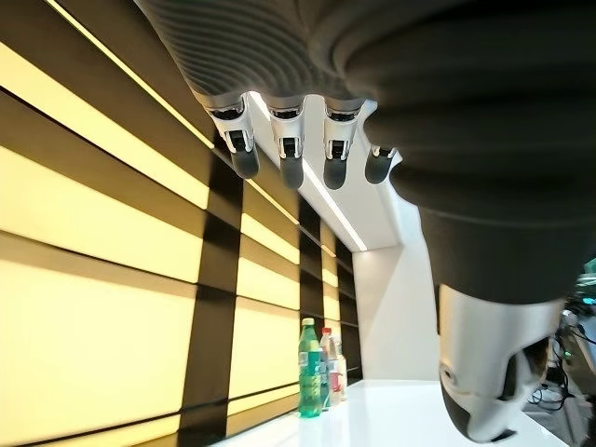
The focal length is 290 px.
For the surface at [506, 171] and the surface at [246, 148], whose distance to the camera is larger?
the surface at [246, 148]
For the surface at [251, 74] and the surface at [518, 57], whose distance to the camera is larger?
the surface at [251, 74]
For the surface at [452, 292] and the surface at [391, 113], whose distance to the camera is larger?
the surface at [452, 292]
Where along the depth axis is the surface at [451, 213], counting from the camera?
7.0 centimeters
